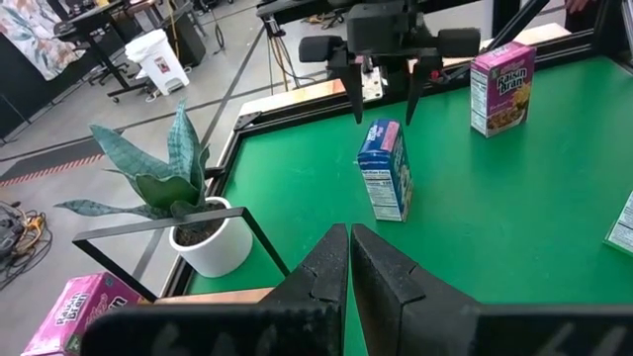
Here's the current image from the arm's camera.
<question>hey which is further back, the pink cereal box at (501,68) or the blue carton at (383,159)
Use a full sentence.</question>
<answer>From the camera's viewpoint, the farther of the pink cereal box at (501,68) and the blue carton at (383,159) is the pink cereal box.</answer>
